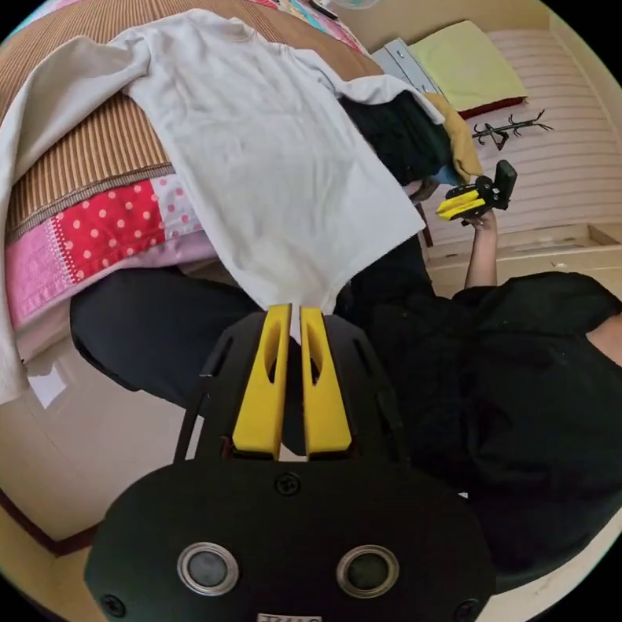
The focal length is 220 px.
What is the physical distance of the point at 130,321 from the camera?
193 millimetres

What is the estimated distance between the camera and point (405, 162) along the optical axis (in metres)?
0.561

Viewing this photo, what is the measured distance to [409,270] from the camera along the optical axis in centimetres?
56.6

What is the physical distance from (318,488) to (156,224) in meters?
0.286

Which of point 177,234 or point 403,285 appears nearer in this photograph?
point 177,234

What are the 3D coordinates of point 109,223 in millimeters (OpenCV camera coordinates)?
(-212, -94, 164)

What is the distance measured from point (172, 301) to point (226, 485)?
0.231 m

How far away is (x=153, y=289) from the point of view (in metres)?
0.215

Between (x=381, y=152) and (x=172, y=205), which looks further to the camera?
(x=381, y=152)

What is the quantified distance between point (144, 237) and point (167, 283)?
0.061 meters

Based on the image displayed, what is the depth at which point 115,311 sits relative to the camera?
0.184 m

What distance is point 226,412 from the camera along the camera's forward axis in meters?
0.066

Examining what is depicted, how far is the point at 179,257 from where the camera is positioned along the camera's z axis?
26.2 centimetres

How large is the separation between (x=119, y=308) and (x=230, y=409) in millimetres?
220

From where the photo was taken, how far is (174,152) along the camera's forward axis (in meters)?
0.184

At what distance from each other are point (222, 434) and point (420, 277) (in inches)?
23.94

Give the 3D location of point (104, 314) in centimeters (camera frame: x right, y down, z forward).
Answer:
(-22.4, 0.3, 17.7)

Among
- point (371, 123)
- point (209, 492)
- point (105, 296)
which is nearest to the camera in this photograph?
point (209, 492)

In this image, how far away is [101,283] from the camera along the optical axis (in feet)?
0.573

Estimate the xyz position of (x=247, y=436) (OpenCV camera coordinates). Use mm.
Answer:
(-20, 39, 61)

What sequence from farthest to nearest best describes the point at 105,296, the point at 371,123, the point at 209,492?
the point at 371,123 > the point at 105,296 > the point at 209,492

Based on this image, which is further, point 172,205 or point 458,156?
point 458,156

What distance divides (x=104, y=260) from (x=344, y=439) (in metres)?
0.273
